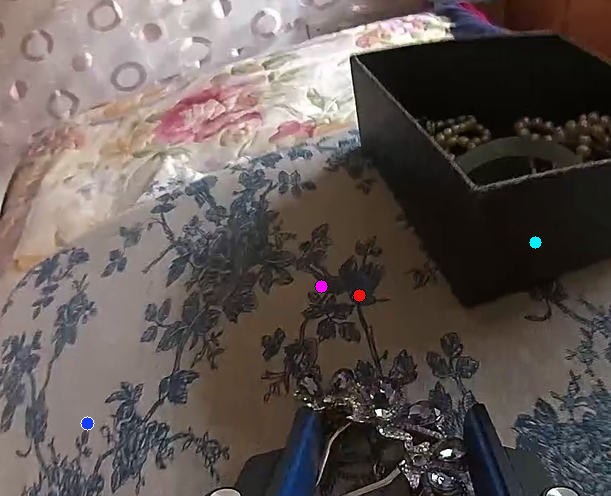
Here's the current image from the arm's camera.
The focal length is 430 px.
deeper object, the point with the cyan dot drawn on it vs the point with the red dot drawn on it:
The point with the red dot drawn on it
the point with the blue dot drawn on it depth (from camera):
6.0 in
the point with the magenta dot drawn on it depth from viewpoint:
6.9 in
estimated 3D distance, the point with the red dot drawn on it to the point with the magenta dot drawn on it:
0.7 in
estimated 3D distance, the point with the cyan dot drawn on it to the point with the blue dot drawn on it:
7.3 in
